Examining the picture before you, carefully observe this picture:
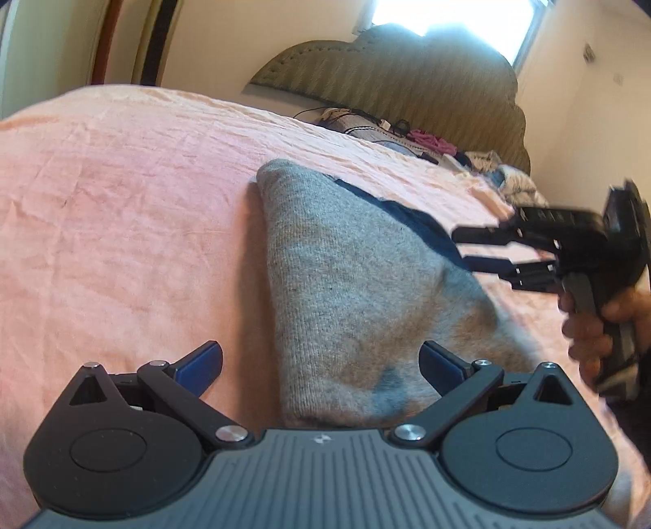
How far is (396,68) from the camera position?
4.163 feet

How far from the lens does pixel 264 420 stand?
0.428 feet

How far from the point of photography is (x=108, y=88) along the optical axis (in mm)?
456

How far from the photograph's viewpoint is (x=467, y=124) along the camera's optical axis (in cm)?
155.7

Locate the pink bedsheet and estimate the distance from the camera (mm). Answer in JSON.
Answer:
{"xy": [122, 204], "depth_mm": 210}

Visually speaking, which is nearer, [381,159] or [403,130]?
[381,159]

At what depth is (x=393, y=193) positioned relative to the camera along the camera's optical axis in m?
0.459

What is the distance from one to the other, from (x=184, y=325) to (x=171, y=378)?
78 millimetres

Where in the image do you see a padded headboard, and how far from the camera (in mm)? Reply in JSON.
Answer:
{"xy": [407, 90], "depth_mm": 1360}

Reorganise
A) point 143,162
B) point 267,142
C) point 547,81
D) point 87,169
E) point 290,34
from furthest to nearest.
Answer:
point 547,81 → point 290,34 → point 267,142 → point 143,162 → point 87,169

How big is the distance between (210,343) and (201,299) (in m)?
0.051

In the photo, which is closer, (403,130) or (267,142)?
(267,142)

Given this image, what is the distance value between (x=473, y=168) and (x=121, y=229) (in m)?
1.778

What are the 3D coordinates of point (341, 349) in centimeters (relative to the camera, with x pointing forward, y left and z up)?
(14.1, -1.0, -3.7)

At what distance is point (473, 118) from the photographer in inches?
60.46

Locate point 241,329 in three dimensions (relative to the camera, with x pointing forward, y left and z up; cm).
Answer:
(16.7, 4.5, -3.3)

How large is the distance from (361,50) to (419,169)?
0.946 metres

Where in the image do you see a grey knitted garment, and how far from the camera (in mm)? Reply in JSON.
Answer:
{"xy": [346, 277], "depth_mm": 176}

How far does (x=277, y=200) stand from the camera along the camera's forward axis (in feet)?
0.714

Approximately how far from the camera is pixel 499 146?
170.6cm
